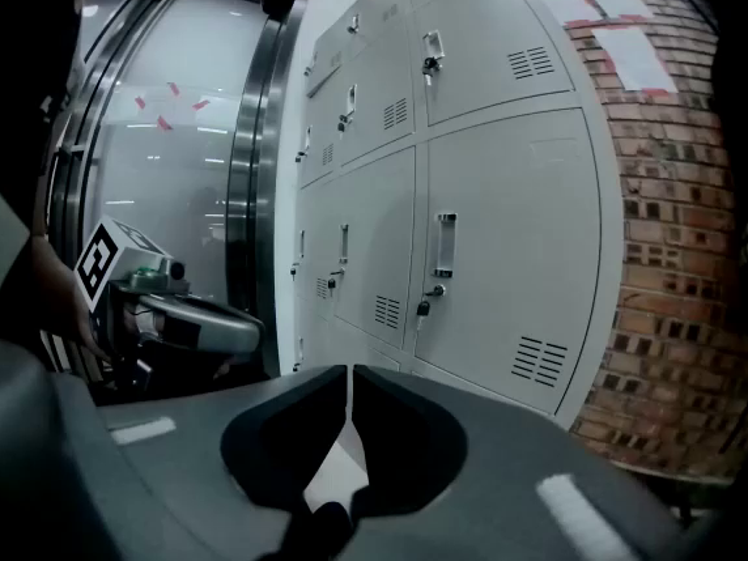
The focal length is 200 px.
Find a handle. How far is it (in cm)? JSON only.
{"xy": [446, 239], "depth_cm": 31.4}
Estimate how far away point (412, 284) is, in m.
0.374
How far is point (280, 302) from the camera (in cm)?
84.4
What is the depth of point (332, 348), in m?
0.630
